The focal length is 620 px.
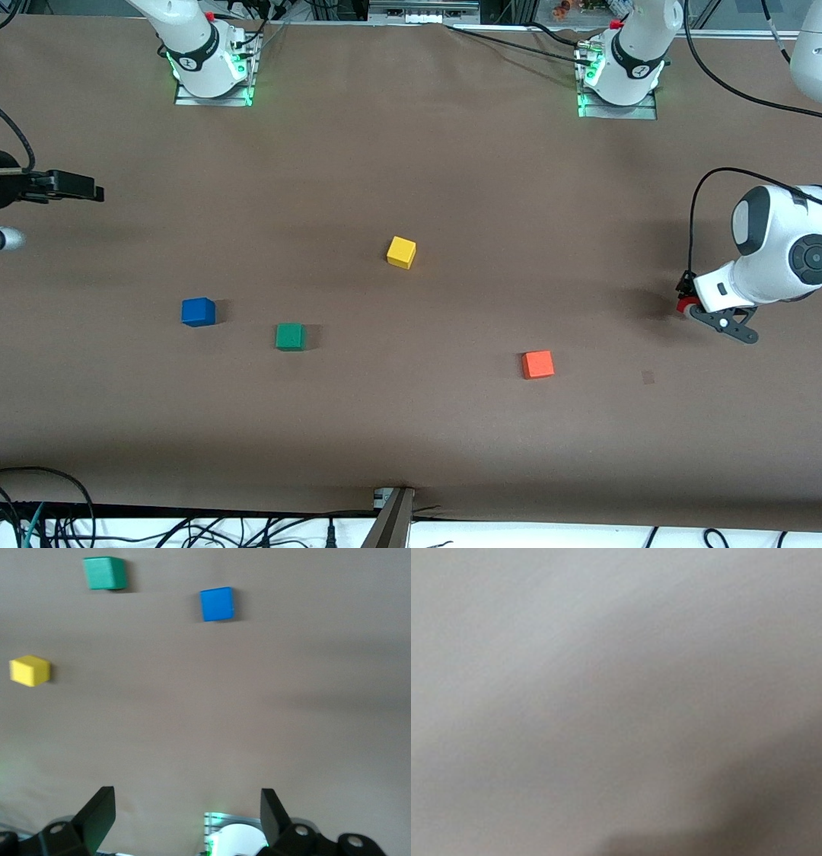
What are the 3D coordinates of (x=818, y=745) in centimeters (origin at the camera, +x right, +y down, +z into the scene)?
(6.1, 1.3, 18.5)

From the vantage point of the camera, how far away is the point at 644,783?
0.624 ft

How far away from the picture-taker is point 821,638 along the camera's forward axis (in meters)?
0.18

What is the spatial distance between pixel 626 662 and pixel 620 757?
2.9cm

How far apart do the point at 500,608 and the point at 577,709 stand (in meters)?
0.04

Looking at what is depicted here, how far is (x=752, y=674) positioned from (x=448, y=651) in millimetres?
90

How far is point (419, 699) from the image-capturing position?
0.635ft

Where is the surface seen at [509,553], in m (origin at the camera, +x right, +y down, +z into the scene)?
(-0.030, -0.042, 0.187)

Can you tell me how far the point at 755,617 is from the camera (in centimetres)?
18.3

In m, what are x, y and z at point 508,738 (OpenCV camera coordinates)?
(-0.032, 0.011, 0.192)

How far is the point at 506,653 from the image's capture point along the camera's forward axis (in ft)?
0.62

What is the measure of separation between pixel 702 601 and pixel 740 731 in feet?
0.13

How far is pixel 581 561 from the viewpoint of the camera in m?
0.19

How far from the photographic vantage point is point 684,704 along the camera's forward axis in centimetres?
18.7

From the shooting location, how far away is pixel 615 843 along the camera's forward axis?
193mm

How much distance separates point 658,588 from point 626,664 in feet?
0.08

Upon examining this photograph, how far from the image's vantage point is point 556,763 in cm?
19.2

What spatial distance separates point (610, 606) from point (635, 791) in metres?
0.06
